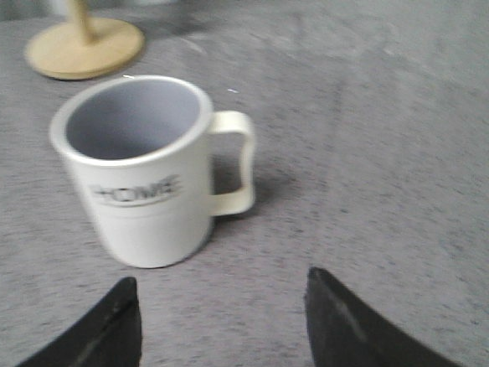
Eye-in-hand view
Does the wooden mug tree have to shift right or left so it's in the horizontal middle of the photo? Return JSON.
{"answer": "right"}
To get the cup to the horizontal middle of the wrist-camera image, which way does it need to be moved sideways? Return JSON.
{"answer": "right"}
would the wooden mug tree travel farther from the camera or closer to it on its way to the cup? Return JSON.
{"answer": "closer"}
